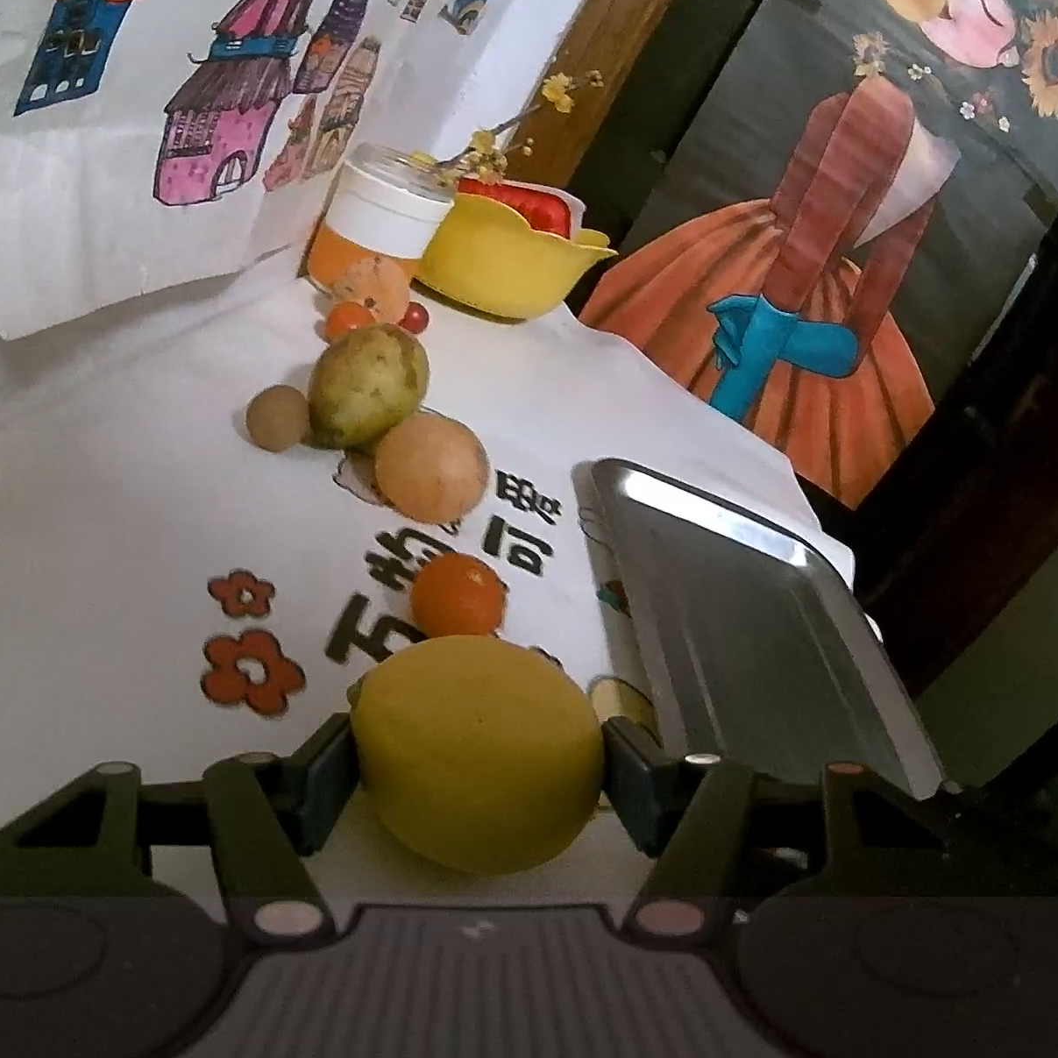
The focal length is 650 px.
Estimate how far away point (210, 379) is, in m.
0.28
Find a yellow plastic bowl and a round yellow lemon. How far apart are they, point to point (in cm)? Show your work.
Yellow plastic bowl: at (485, 259), depth ≈ 47.0 cm
Round yellow lemon: at (480, 749), depth ≈ 12.4 cm
Offset in the image plane ≈ 28.1 cm
Depth offset = 47.0 − 12.4 = 34.6 cm
Distance = √(offset in the image plane² + depth offset²) = √(28.1² + 34.6²) = 44.6 cm
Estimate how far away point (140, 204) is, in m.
0.20
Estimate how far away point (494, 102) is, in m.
0.56
